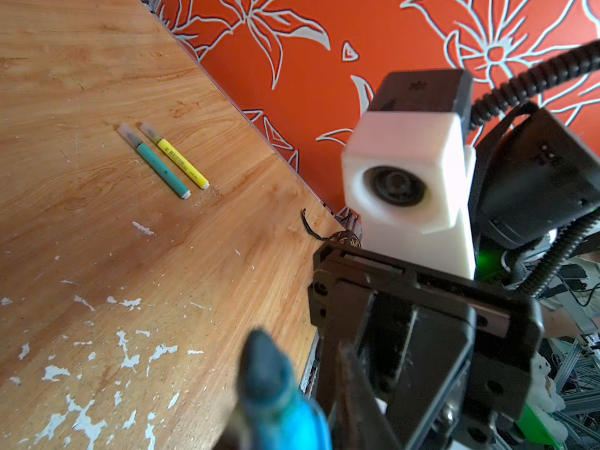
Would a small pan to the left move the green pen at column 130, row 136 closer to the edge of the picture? No
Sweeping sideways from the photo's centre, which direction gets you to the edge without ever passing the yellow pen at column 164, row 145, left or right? Right
